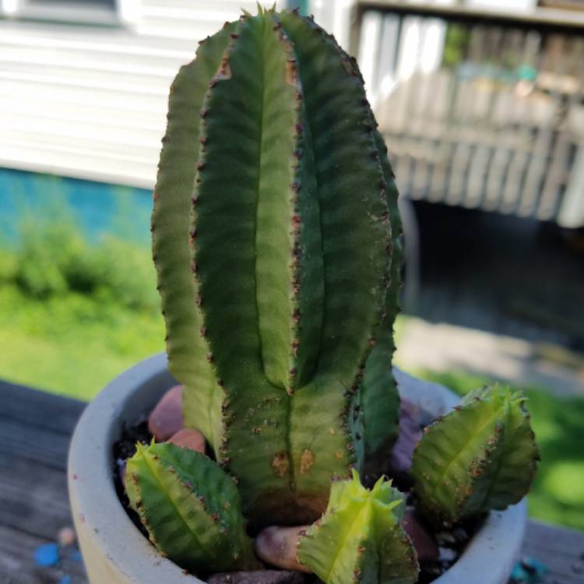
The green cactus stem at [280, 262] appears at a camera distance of 9 inches.
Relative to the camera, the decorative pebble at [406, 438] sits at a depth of 11 inches.
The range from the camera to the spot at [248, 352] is 10 inches.
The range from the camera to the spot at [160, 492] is 9 inches.
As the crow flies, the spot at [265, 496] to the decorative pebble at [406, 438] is 2 inches.
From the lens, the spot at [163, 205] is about 10 inches away.
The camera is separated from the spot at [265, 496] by 10 inches.
